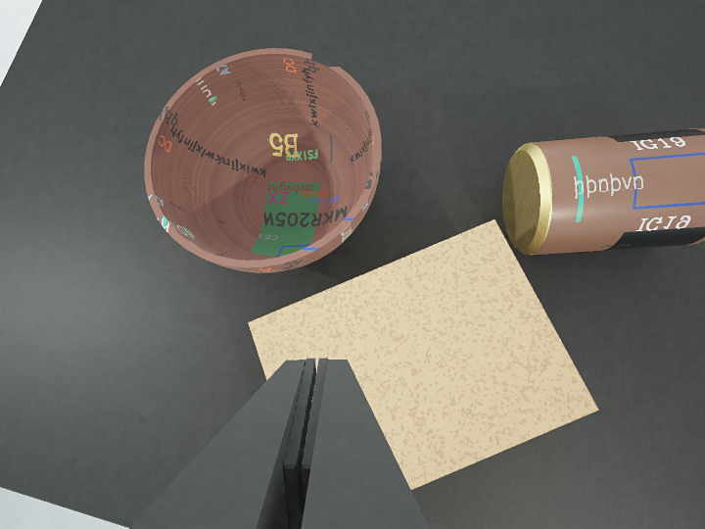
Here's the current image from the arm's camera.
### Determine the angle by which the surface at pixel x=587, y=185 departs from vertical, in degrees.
77

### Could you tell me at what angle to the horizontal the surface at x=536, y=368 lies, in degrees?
0

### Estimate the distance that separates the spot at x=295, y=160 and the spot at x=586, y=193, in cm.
21

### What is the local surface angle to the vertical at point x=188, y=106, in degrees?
4

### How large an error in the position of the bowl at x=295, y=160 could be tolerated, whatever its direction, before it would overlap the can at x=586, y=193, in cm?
9

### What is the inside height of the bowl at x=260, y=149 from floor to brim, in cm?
7

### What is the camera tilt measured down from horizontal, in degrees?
76

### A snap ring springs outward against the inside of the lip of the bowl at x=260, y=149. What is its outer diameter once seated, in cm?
14

